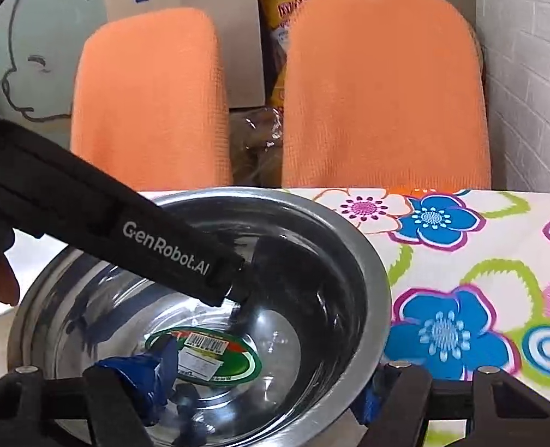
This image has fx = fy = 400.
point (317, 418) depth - 9.4 centimeters
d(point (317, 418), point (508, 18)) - 99.8 centimeters
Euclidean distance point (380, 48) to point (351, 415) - 67.3 centimeters
